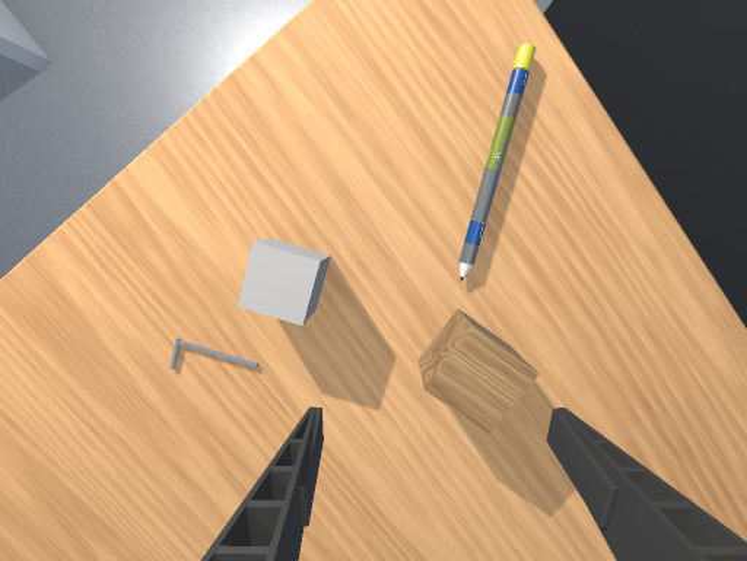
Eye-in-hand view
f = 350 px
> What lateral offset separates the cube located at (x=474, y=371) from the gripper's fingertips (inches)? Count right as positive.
1.3
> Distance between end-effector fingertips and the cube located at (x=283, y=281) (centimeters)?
11.3
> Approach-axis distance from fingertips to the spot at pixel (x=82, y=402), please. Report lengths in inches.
4.2
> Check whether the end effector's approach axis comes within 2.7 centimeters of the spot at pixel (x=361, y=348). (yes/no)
no
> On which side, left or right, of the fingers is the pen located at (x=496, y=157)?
right
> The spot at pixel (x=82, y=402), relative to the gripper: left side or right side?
left
